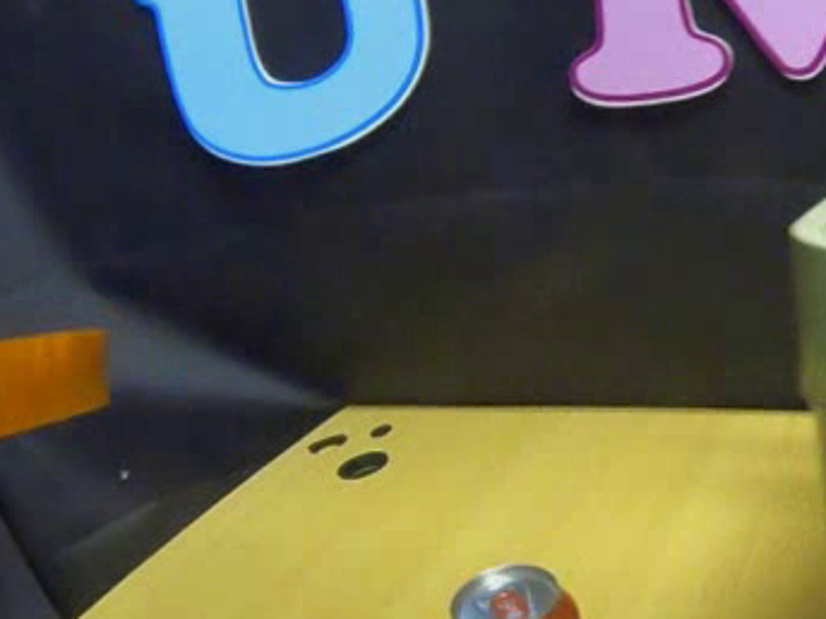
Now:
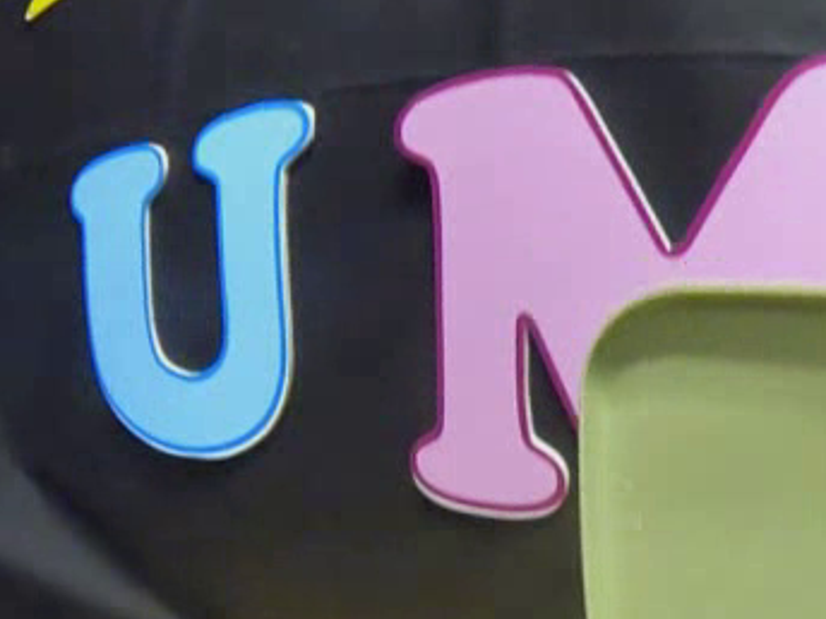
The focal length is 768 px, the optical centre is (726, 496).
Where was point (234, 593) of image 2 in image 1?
[339, 325]
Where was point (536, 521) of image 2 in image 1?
[703, 100]
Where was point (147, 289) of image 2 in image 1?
[245, 30]
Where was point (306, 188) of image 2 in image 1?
out of view
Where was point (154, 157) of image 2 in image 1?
out of view
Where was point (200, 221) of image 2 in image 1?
out of view
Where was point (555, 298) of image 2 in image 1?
out of view
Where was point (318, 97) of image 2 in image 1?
out of view
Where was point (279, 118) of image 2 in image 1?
out of view
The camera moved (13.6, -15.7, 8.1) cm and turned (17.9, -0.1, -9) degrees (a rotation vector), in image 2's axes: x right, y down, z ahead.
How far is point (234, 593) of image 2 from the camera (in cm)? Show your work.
Same point in image 1: (339, 325)
Lens distortion: too large to triangulate
Depth by eye ≈ 64.8 cm
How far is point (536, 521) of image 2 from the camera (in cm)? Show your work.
Same point in image 1: (703, 100)
Lens distortion: too large to triangulate
Depth by eye ≈ 47.2 cm
